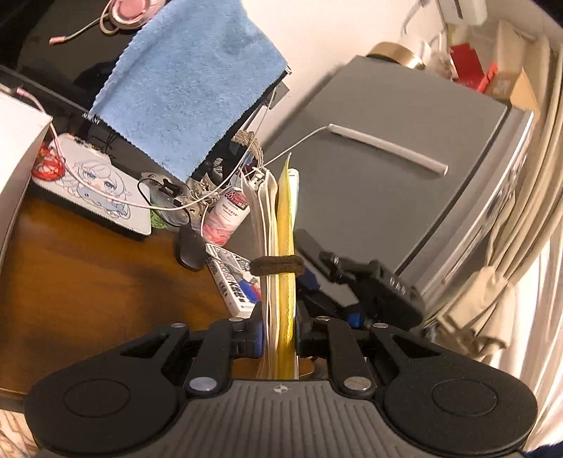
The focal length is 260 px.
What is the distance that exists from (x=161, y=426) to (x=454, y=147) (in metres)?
0.570

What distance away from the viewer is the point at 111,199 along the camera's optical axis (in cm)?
34.6

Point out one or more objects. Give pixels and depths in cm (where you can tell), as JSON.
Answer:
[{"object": "brown elastic band", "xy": [276, 265]}, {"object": "grey fridge", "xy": [404, 183], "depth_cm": 45.7}, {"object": "blue towel", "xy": [190, 81], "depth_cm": 42.1}, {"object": "pink-white bottle", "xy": [227, 218], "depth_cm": 57.0}, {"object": "printed box", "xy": [232, 278], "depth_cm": 46.3}, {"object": "black mouse", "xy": [190, 250], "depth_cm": 44.8}]

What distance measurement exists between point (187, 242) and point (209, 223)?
5.19 inches

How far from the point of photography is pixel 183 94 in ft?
1.419

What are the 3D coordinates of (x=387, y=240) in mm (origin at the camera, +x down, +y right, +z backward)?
(-13, 193, -453)

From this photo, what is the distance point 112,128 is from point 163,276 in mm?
315

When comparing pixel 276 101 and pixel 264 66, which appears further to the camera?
pixel 276 101

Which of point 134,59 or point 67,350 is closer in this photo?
point 67,350

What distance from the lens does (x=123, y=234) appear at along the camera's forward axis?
0.358 meters

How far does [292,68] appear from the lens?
658mm

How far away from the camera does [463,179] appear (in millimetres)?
389

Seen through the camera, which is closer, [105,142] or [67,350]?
[67,350]

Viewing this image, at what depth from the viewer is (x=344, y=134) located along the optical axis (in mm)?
561

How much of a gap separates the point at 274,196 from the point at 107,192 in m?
0.352

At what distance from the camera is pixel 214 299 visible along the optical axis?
418 mm

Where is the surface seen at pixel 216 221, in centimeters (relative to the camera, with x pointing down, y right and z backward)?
(-5.8, -14.6, -57.1)

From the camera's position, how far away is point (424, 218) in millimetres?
420
